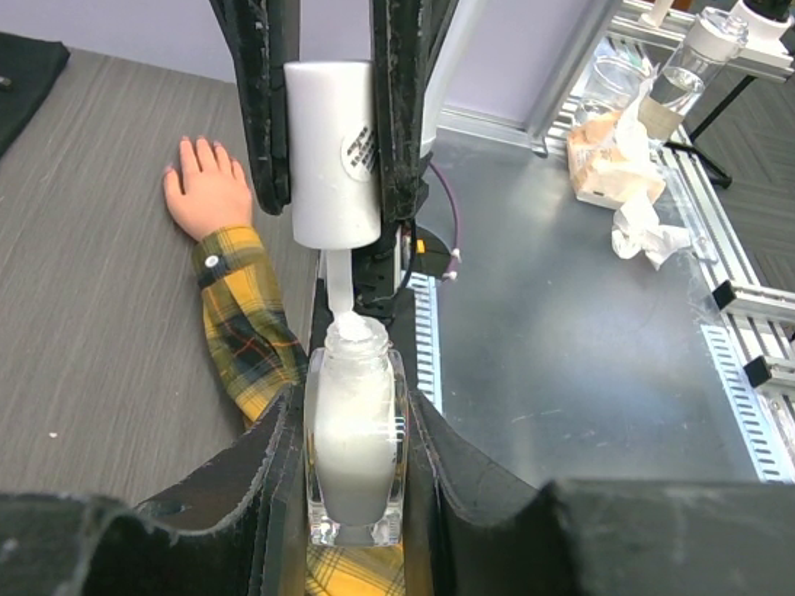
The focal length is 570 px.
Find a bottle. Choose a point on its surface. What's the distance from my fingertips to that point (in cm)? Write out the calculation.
Where the fingertips would meet: at (353, 395), depth ~ 14.9 cm
Bottle: at (718, 35), depth ~ 74.1 cm
Ahead = object depth - fingertip depth = 74.1 - 14.9 = 59.2 cm
Right of the fingertips ~ 46.7 cm
Down from the fingertips ~ -40.0 cm
Straight-line distance = sqrt(ahead**2 + right**2 + down**2) = sqrt(59.2**2 + 46.7**2 + (-40.0)**2) = 85.4 cm
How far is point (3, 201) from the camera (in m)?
0.55
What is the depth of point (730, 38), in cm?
74.4
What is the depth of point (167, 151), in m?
0.65
